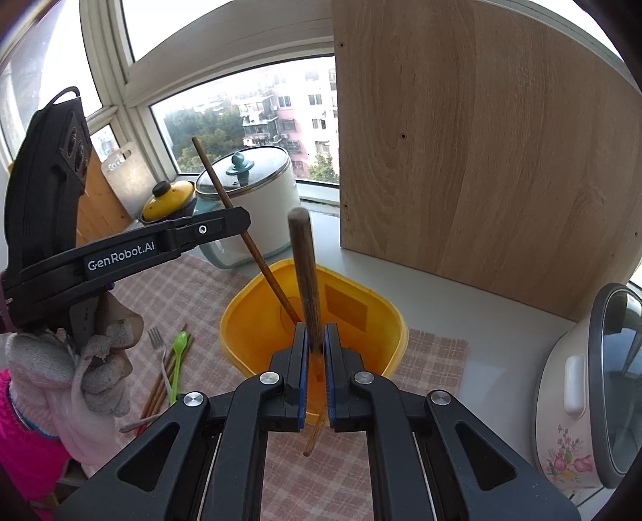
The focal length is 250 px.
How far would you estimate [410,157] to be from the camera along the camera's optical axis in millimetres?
274

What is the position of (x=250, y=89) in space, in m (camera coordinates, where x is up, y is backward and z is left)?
(0.368, -0.405, 0.138)

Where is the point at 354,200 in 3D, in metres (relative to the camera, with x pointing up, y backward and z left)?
(0.099, -0.359, -0.056)

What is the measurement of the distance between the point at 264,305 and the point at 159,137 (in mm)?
734

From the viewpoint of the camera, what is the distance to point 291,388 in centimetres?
7.2

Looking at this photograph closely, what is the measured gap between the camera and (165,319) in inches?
14.74

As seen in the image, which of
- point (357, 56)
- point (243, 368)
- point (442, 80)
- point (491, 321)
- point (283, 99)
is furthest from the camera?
point (283, 99)

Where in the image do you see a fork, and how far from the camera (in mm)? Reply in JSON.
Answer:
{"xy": [159, 353], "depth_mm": 331}

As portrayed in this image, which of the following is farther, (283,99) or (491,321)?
(283,99)

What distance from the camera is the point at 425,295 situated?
0.348 metres

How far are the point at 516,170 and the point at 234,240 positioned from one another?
418mm

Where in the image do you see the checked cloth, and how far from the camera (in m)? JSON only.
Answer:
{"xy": [341, 473], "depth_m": 0.205}

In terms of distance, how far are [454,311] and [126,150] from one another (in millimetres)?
933

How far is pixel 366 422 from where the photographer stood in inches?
2.56

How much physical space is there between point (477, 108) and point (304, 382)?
1.006 feet

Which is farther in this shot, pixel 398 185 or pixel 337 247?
pixel 337 247

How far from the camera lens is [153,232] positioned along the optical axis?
90mm

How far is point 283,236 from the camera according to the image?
0.414m

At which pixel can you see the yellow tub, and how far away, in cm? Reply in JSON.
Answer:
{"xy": [277, 321], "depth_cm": 26.6}

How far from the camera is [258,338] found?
9.65 inches
